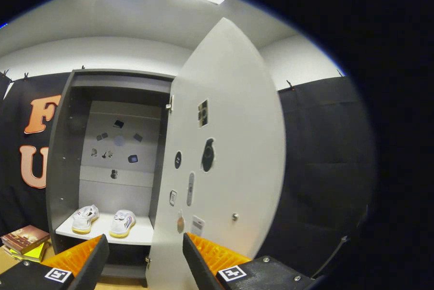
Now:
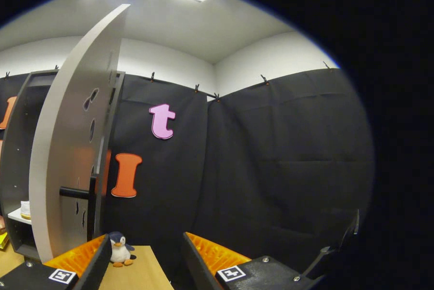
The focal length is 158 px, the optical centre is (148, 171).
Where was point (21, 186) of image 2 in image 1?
[67, 198]
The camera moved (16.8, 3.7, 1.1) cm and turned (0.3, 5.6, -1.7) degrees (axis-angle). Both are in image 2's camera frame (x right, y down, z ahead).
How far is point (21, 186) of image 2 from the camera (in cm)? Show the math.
Match in image 1: (67, 198)
Lens distortion: too large to triangulate
Depth: about 51.2 cm
